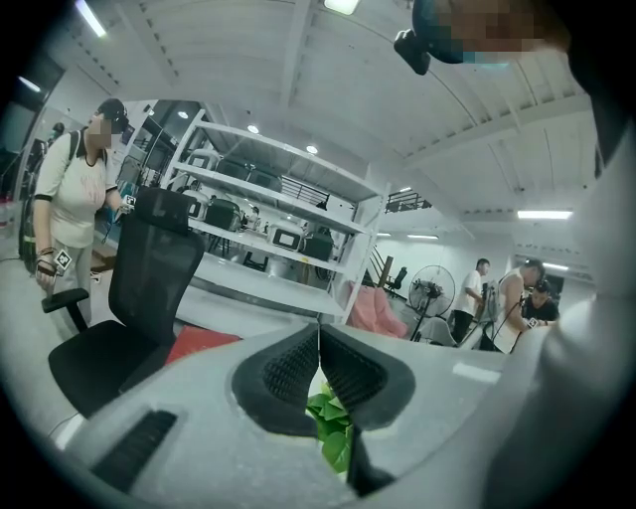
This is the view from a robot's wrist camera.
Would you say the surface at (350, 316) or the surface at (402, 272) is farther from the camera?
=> surface at (402, 272)
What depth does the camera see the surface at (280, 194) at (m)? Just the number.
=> 1.16
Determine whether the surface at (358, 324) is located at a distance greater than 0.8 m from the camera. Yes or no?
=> Yes.
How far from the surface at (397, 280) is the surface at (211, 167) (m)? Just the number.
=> 5.94
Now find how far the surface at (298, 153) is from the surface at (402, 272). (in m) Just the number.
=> 5.35
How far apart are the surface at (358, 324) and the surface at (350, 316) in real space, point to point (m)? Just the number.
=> 0.15
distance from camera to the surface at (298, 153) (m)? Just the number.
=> 1.15
